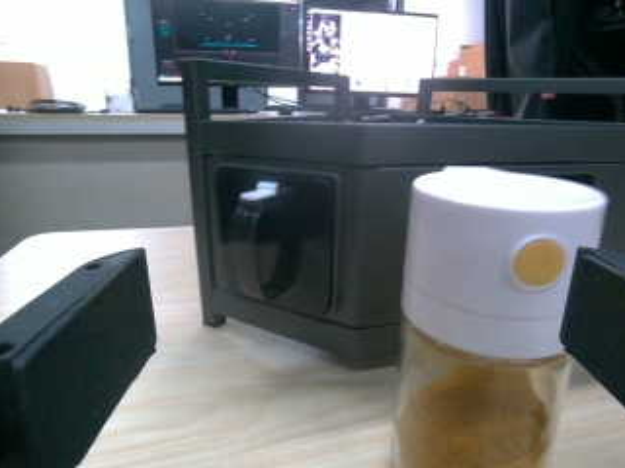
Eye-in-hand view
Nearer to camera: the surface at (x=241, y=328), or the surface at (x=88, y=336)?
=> surface at (x=88, y=336)
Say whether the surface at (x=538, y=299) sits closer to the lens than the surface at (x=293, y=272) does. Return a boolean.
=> true
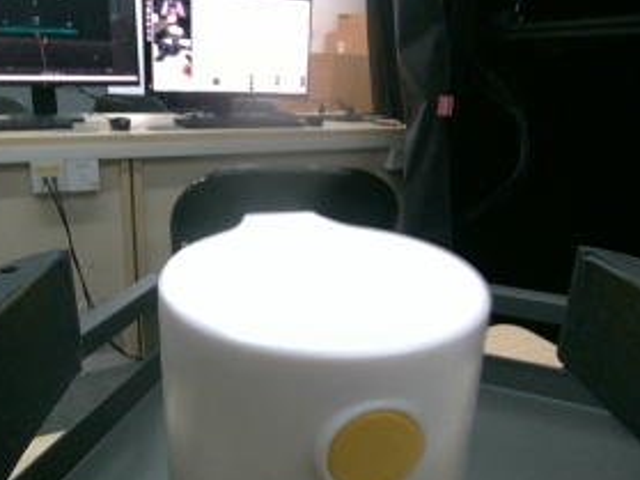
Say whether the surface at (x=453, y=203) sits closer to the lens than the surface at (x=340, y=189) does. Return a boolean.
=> false
